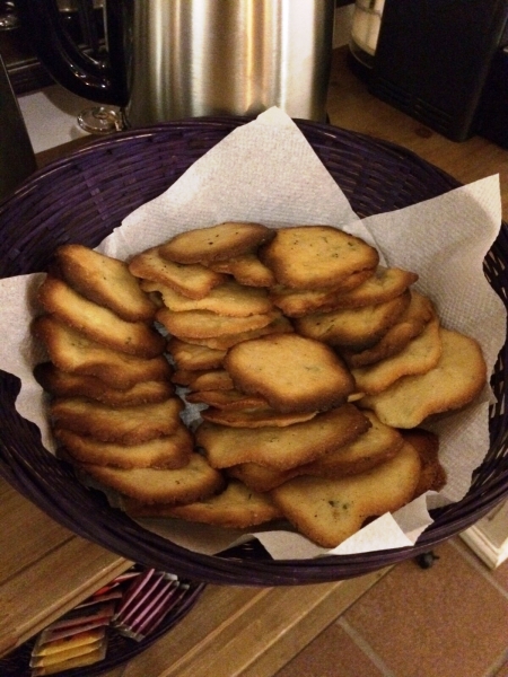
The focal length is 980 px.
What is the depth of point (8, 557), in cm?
47.8
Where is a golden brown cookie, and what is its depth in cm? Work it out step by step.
Position in the image: (281, 440)
Endpoints: (204, 449), (369, 424)
Size in the image = √((369 − 204)² + (449 − 424)²) = 167 px
True size ≈ 8.6 cm
Distance from the camera = focal length × true size ÷ size in the image = 980 × 8.6 ÷ 167 = 50.5 cm
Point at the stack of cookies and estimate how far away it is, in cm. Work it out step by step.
Position in the image: (288, 381)
Endpoints: (47, 368), (481, 388)
Size in the image = √((481 − 47)² + (388 − 368)²) = 434 px
True size ≈ 23.8 cm
Distance from the camera = focal length × true size ÷ size in the image = 980 × 23.8 ÷ 434 = 53.7 cm
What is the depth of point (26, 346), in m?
0.525
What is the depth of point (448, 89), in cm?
69.6
